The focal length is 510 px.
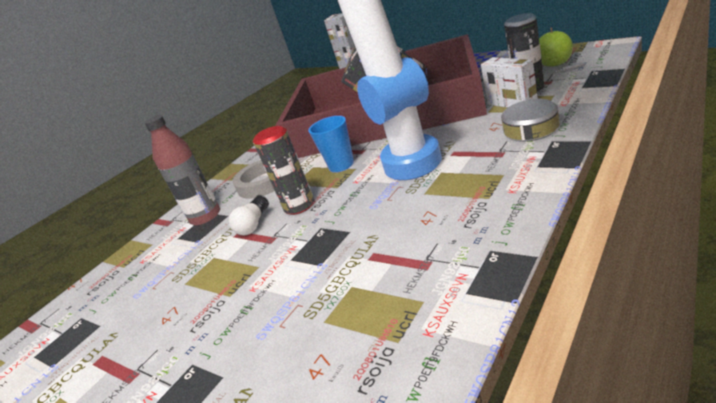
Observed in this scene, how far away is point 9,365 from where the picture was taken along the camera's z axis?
69.7 centimetres

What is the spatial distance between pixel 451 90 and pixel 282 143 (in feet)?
1.066

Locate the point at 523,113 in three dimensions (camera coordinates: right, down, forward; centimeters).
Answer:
(25.6, -13.7, 79.6)

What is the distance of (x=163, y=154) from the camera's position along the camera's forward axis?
0.817 m

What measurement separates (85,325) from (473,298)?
0.540 metres

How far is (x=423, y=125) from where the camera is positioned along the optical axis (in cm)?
93.2

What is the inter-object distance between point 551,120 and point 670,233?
23.1 cm

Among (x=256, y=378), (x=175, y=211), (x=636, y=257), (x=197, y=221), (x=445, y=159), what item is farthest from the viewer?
(x=175, y=211)

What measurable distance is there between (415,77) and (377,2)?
115 mm

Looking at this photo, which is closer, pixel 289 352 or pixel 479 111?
pixel 289 352

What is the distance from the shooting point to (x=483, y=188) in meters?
0.718

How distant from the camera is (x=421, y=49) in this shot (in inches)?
43.53

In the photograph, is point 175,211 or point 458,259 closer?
point 458,259

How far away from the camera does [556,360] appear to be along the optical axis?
0.252 metres

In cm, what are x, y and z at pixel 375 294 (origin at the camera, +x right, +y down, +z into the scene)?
(2.0, 10.8, 59.7)

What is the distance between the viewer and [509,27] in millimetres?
870

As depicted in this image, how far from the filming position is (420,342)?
51.6 cm
